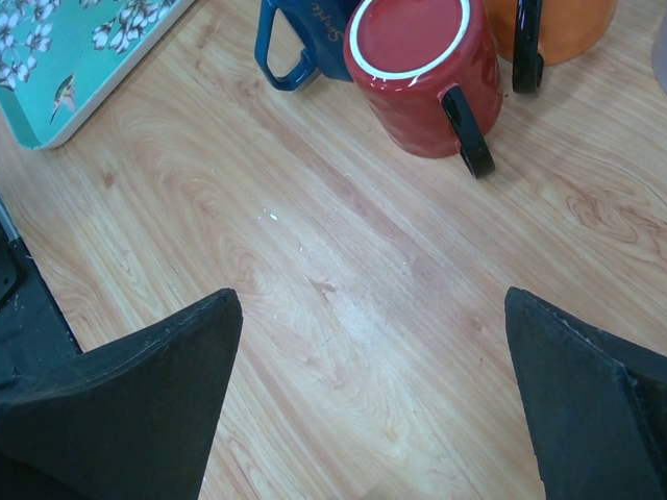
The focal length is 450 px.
Q1. If I'm facing the camera, should I look to my right or left of the blue mug at 327,23 to find the handle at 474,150?
[A] right [B] left
A1. [B]

Q2. Which direction should the handle be nudged, right or left, to bring it sideways toward the blue mug at 327,23 in the picture?
[A] left [B] right
A2. [A]

Q3. If y grows downward from the top of the photo, does the handle have a smaller y than the blue mug at 327,23?
[A] no [B] yes
A3. [A]

